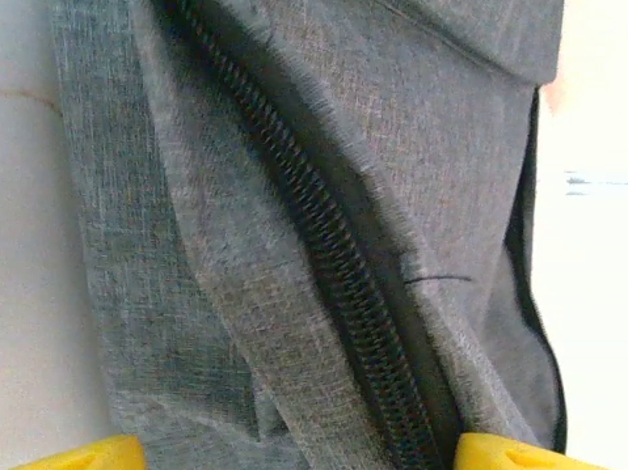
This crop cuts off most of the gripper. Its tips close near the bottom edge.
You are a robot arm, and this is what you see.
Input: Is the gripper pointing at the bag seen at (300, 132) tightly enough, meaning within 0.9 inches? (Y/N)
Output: N
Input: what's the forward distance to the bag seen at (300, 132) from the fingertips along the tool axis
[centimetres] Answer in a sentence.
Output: Along the gripper's pointing direction, the bag seen at (300, 132) lies ahead of the fingertips by 2.4 centimetres.
